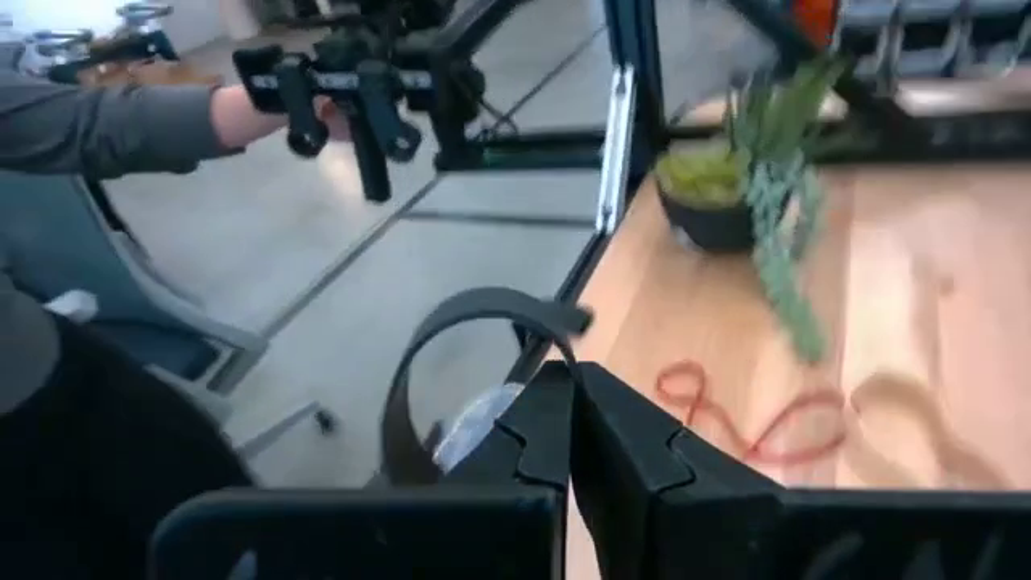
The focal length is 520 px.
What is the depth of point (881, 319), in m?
0.32
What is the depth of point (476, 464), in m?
0.06
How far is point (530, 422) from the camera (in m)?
0.08
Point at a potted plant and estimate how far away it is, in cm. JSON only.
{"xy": [732, 179], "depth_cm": 35.9}
